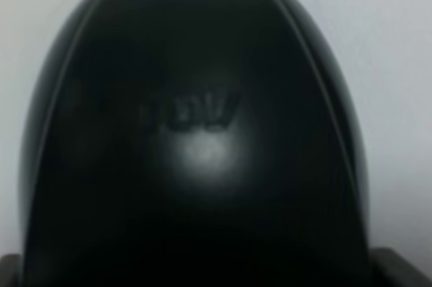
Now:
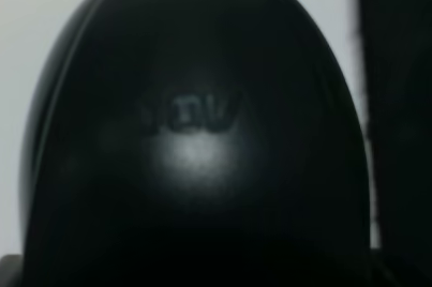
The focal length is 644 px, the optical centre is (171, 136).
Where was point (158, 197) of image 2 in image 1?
moved
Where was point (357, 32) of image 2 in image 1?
out of view
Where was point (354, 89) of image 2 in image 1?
out of view
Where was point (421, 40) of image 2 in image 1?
out of view
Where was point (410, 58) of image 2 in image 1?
out of view
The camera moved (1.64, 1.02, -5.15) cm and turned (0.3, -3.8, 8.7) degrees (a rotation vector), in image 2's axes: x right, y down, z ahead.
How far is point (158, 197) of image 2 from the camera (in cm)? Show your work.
In image 1: it moved, so can't triangulate
Depth ≈ 9.8 cm
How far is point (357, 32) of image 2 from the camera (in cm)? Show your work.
In image 1: out of view, so can't triangulate
Depth ≈ 16.2 cm
